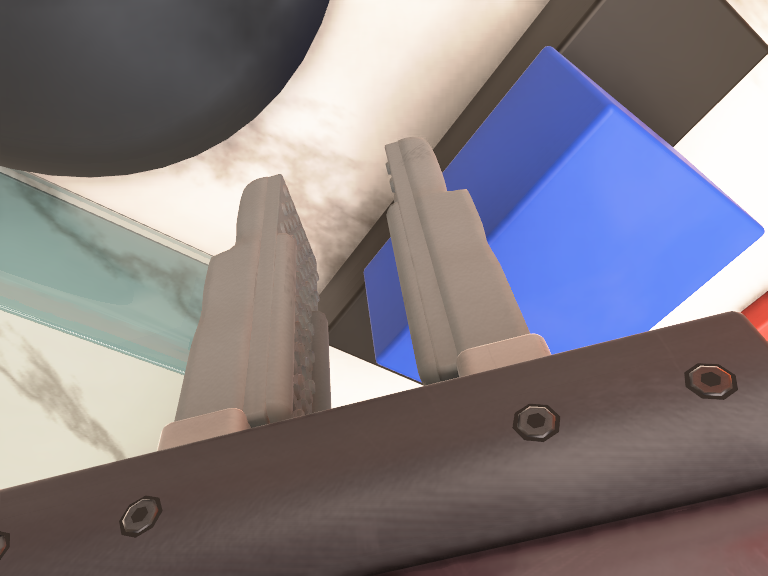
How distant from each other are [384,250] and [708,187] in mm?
104

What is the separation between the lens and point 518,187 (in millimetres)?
161

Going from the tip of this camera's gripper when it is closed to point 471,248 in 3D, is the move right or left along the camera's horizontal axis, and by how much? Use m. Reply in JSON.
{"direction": "right", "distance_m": 0.024}

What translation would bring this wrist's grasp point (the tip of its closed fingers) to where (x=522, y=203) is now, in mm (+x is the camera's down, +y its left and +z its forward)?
(-2, -45, 6)

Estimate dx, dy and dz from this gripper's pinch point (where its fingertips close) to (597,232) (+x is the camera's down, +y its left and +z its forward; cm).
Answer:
(0.5, -6.8, 1.3)

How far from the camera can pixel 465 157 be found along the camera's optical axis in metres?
0.194

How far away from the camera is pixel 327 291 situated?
0.855 feet

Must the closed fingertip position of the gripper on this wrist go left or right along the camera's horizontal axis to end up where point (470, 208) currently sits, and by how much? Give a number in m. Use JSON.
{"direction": "right", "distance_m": 0.025}

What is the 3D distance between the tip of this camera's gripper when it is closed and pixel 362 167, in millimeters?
86

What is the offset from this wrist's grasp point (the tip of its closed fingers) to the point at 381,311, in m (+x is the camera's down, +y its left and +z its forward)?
(0.028, -0.008, 0.046)

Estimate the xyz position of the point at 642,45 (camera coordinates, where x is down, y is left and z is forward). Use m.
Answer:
(-0.075, -0.080, 0.185)

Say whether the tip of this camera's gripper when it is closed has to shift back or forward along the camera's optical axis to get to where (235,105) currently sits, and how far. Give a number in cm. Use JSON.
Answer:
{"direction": "forward", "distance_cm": 4.5}

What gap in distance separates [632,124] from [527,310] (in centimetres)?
6.0

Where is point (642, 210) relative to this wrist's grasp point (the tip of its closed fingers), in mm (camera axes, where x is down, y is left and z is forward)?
(0, -79, 10)

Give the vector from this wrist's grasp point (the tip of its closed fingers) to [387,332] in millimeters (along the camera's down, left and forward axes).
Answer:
(35, -10, 37)

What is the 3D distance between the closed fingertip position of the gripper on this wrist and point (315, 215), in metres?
0.095

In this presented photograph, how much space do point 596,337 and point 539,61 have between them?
8.7 cm

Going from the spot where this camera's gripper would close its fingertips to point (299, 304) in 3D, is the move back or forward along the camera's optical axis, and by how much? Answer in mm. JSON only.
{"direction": "back", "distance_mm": 27}

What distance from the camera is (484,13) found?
0.203 metres

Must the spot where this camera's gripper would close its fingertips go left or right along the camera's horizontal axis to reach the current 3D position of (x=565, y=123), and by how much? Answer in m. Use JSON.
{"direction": "right", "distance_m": 0.056}
